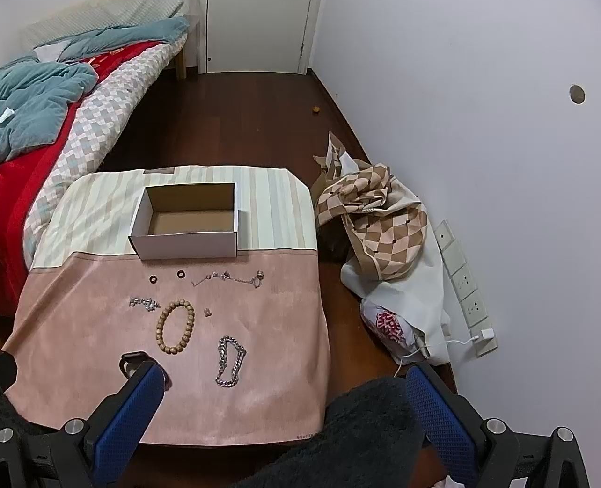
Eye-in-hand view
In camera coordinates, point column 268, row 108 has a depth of 174.1 centimetres.
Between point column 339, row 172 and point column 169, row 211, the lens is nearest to point column 169, row 211.
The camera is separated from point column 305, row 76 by 222.0 centimetres.
